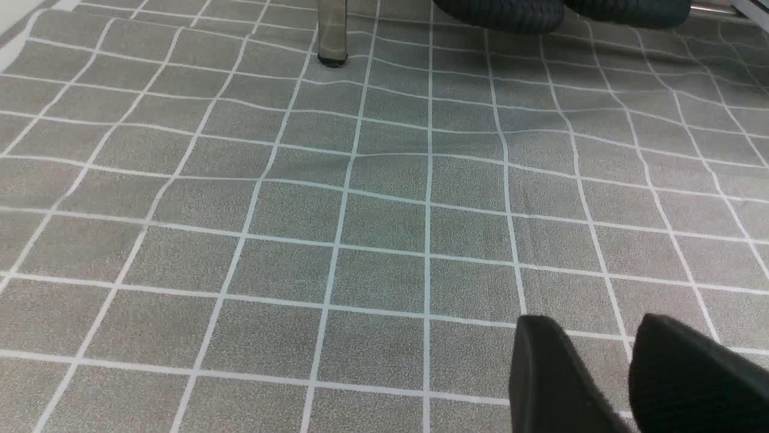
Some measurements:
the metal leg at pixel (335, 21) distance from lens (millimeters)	418
